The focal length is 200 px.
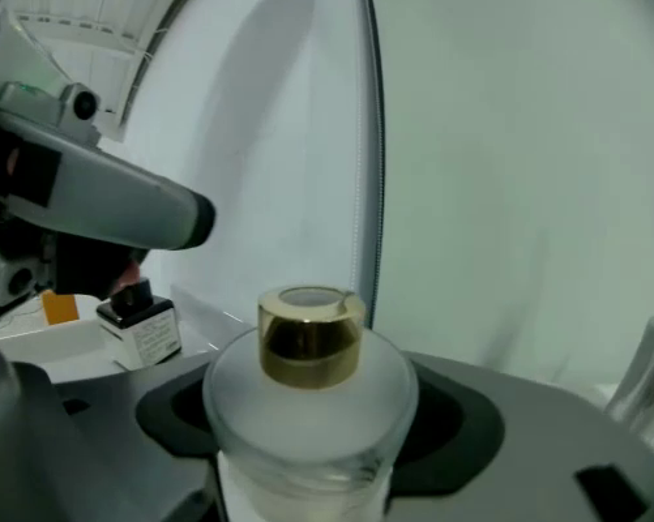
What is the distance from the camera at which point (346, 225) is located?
0.244 meters

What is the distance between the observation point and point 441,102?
21.2cm

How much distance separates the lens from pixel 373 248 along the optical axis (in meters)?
0.275

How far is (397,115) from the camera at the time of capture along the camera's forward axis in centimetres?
24.4

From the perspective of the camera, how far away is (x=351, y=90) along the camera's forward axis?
214 mm

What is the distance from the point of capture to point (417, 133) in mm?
238

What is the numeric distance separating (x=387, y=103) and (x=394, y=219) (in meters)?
0.179

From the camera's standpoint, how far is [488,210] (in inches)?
8.18

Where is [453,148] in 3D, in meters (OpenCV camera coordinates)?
(0.169, -0.147, 0.218)

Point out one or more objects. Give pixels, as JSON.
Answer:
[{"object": "bottle", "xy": [310, 401]}]

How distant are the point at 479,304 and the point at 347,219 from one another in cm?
20.6

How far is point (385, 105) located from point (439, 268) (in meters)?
0.250

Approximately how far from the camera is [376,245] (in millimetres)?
276

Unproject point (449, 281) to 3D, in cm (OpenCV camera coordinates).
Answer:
(16.4, 2.7, 24.3)

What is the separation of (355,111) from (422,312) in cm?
28.6
